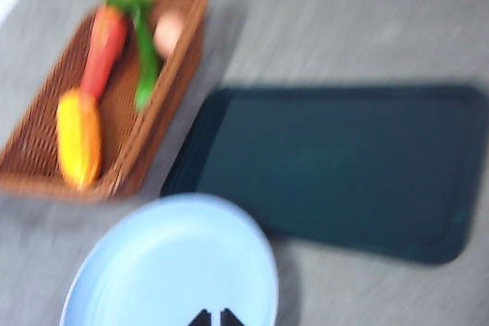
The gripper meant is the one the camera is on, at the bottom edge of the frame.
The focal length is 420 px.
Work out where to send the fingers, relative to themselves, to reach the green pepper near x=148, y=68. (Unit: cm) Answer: left by 7.4 centimetres; up by 5.8 centimetres; forward by 40.6 centimetres
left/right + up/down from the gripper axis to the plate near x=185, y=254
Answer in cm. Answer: left by 2.6 centimetres; down by 9.7 centimetres
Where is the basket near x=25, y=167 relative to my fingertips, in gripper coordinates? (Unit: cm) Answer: left by 22.0 centimetres; down by 5.0 centimetres; forward by 38.2 centimetres
